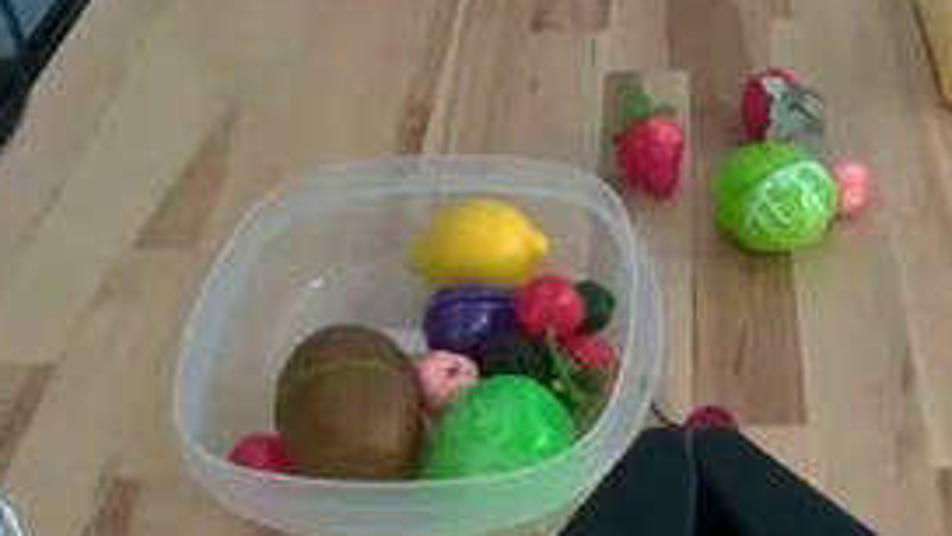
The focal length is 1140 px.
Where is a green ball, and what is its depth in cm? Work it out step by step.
Position in the image: (775, 183)
Endpoints: (715, 197), (834, 197)
Apparent size = 834 - 715 = 119 px
True size ≈ 4.9 cm
Distance = focal length × true size / apparent size = 1140 × 4.9 / 119 = 46.9 cm
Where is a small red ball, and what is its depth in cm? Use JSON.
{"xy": [257, 453], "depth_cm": 40.3}
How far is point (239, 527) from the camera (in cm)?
40.7
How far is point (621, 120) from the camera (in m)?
0.560
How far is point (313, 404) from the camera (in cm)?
39.2
